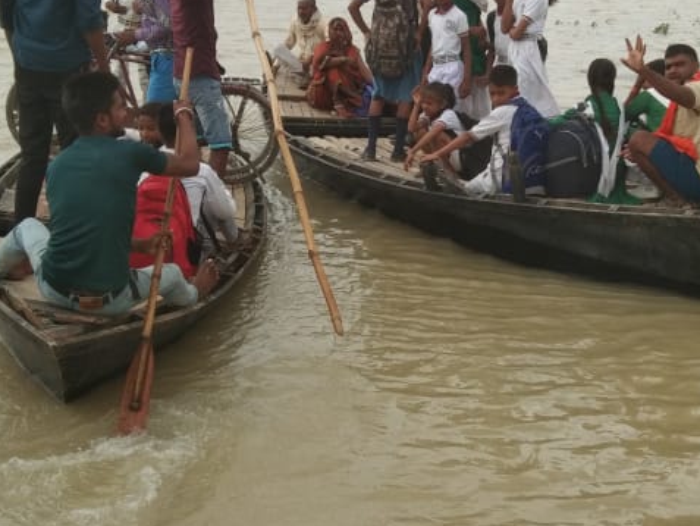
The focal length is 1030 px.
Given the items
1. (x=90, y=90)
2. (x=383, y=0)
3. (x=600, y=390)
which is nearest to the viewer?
(x=90, y=90)

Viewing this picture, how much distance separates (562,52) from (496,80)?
15.1 m

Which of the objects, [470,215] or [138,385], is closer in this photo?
[138,385]

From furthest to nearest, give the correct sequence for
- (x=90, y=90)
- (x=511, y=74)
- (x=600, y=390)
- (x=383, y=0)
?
1. (x=383, y=0)
2. (x=511, y=74)
3. (x=600, y=390)
4. (x=90, y=90)

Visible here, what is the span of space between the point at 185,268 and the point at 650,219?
282cm

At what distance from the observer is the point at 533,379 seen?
5.38m

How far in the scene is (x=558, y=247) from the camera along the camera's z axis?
22.1 feet

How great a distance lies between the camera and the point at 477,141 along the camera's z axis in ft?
23.4

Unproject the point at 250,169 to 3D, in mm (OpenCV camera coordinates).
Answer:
(-681, -643, 7105)

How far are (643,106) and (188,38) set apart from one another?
10.0 feet

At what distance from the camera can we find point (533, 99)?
24.9ft

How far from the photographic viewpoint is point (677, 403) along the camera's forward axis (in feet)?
16.8

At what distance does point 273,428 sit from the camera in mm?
4856

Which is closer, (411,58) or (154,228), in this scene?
(154,228)

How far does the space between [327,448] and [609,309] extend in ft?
8.14

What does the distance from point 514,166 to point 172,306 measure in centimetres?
254

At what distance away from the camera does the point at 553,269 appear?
273 inches

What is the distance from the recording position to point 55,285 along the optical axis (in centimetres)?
490

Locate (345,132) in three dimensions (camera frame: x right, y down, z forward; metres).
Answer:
(-0.04, -1.26, 9.92)

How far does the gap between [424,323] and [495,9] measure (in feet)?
10.3

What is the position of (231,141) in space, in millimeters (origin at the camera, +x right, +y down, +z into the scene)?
(-845, -868, 7392)

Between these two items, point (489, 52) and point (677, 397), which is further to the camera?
point (489, 52)

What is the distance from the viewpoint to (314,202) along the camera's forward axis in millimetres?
9145
